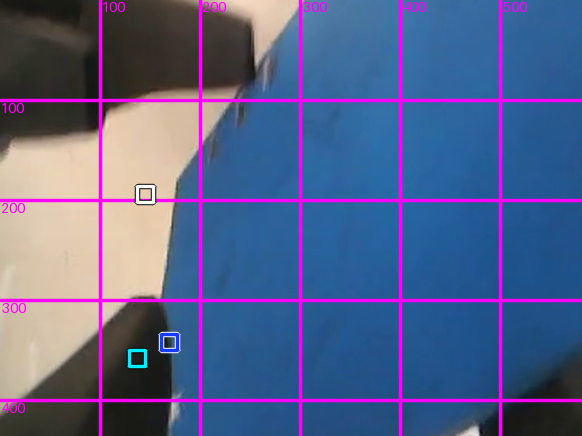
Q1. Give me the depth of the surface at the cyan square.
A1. 9.9 cm.

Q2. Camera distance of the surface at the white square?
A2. 35.8 cm.

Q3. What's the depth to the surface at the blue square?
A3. 10.2 cm.

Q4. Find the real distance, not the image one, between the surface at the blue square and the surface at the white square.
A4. 26.2 cm.

